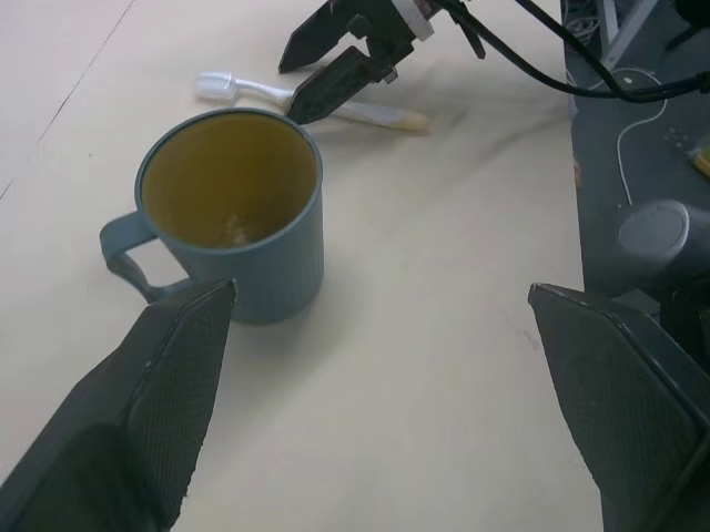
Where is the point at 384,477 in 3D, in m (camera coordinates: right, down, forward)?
(0.014, 0.104, 0.215)

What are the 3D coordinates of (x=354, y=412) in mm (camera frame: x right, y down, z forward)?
(0, 76, 230)

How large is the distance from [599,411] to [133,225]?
20.1cm

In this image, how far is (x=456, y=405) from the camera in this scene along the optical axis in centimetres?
23.1

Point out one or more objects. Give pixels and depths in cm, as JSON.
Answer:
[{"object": "toothbrush", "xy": [259, 89], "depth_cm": 34.3}, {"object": "mug", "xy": [233, 212], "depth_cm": 24.1}]

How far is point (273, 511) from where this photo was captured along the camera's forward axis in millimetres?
208

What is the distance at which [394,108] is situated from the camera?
0.33 metres

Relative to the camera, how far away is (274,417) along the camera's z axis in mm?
229

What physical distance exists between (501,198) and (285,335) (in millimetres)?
170

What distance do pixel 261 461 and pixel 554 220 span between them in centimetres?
23.2

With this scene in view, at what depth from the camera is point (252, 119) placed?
0.21 meters

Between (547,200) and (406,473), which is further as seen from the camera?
(547,200)

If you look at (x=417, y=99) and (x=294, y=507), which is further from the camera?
(x=417, y=99)

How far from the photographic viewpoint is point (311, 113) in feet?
1.01

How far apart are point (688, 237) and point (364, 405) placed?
1.127 feet

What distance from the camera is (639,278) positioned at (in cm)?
41.2

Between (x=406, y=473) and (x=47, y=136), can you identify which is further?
(x=47, y=136)

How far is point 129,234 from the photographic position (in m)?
0.20
